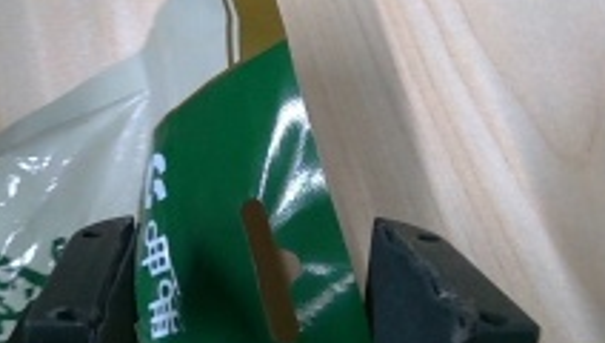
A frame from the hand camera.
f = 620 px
more distant of the spot at (443, 218) / the spot at (44, 341): The spot at (443, 218)
measured depth of the spot at (41, 250): 0.141 m
the spot at (552, 270) camera distance: 0.130 m
measured depth of the spot at (4, 121): 0.165 m
